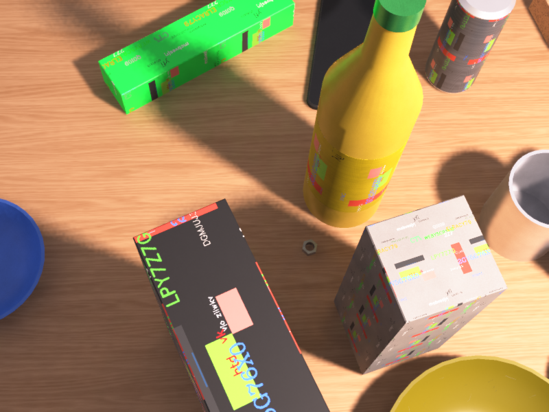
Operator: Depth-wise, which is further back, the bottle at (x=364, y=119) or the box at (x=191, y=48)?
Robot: That's the box.
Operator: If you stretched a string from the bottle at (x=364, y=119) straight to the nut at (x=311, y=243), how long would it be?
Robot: I get 199 mm.
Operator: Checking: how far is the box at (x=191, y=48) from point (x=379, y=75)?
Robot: Straight line: 287 mm.
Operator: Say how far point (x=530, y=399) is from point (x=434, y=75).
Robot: It's about 326 mm.
